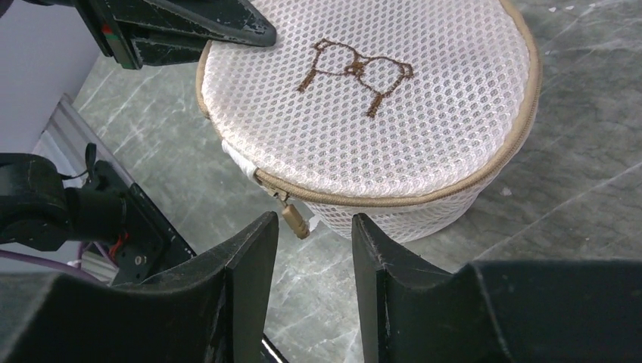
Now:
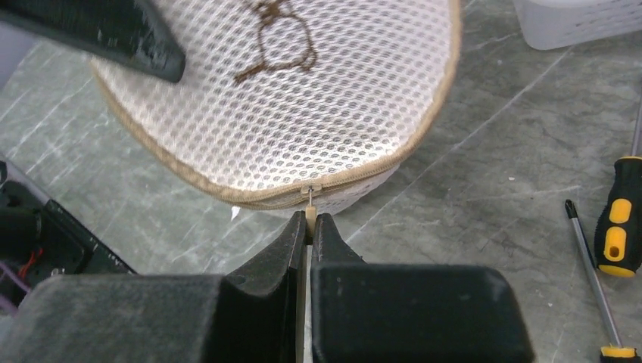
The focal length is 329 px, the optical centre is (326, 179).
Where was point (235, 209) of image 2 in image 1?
[312, 222]
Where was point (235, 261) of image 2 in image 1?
[310, 279]
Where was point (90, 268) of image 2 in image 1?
[168, 259]
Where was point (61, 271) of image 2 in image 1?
[143, 258]
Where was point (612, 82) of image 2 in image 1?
out of view
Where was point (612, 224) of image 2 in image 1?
out of view
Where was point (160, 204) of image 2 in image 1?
[234, 204]
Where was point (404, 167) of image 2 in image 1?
[525, 201]
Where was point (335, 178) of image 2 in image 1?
moved
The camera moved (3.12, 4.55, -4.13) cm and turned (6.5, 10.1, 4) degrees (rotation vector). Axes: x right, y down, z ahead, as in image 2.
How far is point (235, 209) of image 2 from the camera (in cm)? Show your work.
Match in image 1: (312, 222)
Lens distortion: small
With the camera's turn undone = (312, 222) rotated by (-6.5, -10.1, -4) degrees = (256, 265)
Disparity in y = 265 - 209 = 56 px
Pixels from centre = 265 - 179 = 86 px
Depth = (focal length × move down - pixels from centre × move ahead) / disparity = (329 × 4.55 - 86 × (-4.13)) / 56 = (1496.95 - (-355.18)) / 56 = 1852.13 / 56 = 33.1 cm
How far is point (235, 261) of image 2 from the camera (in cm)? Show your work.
Match in image 1: (310, 279)
Lens distortion: small
With the camera's turn undone = (310, 279) rotated by (-6.5, -10.1, -4) degrees = (258, 327)
Disparity in y = 327 - 261 = 66 px
Pixels from centre = 327 - 179 = 148 px
Depth = (focal length × move down - pixels from centre × move ahead) / disparity = (329 × 4.55 - 148 × (-4.13)) / 66 = (1496.95 - (-611.24)) / 66 = 2108.19 / 66 = 31.9 cm
